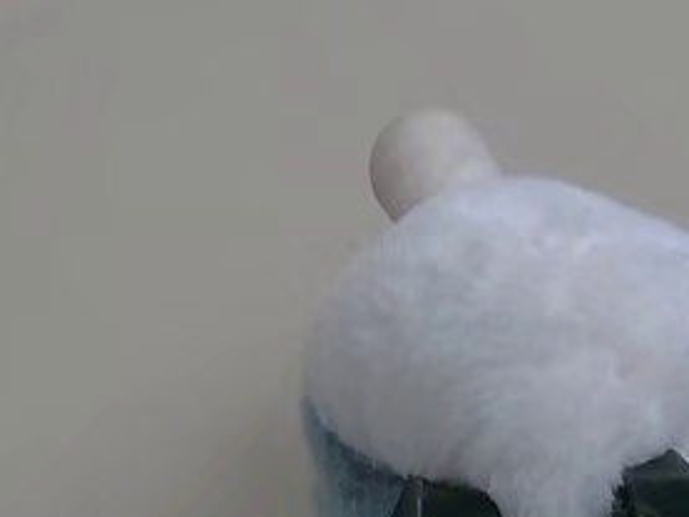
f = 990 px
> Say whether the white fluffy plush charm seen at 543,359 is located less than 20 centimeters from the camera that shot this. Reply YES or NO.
YES
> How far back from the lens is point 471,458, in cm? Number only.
8.0
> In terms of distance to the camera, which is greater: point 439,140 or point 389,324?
point 439,140
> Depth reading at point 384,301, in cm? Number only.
9.3
